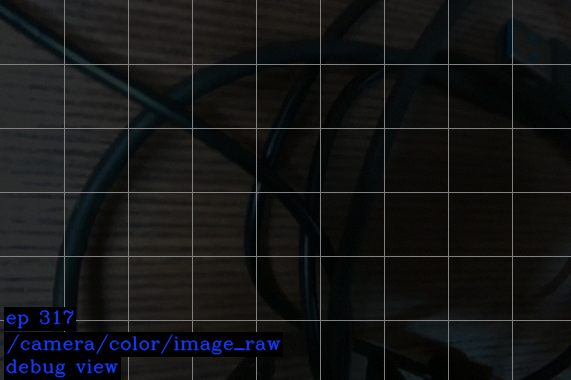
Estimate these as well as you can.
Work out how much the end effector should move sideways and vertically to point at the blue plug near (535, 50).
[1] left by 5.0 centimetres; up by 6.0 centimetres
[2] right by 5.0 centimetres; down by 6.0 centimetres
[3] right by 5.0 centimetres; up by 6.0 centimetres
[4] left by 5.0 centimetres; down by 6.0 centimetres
[3] right by 5.0 centimetres; up by 6.0 centimetres
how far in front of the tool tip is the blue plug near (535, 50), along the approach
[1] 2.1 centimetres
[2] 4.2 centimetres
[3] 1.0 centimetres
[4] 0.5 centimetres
[2] 4.2 centimetres
